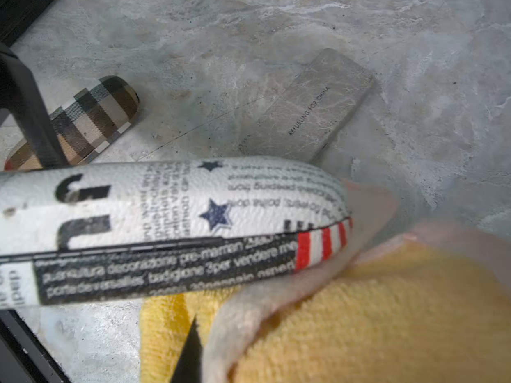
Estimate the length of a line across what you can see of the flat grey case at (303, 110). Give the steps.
Actual size ≈ 7.1 cm
Edges: (284, 92), (334, 140)
Size in the image = √((334 − 284)² + (140 − 92)²) = 69 px
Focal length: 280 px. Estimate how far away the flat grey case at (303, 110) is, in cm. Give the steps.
Depth = focal length × actual size / size in the image = 280 × 7.1 / 69 = 28.8 cm
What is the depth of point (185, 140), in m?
0.328
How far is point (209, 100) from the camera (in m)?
0.345
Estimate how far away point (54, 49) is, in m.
0.392
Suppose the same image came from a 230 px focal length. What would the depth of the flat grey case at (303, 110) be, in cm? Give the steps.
Depth = focal length × actual size / size in the image = 230 × 7.1 / 69 = 23.7 cm
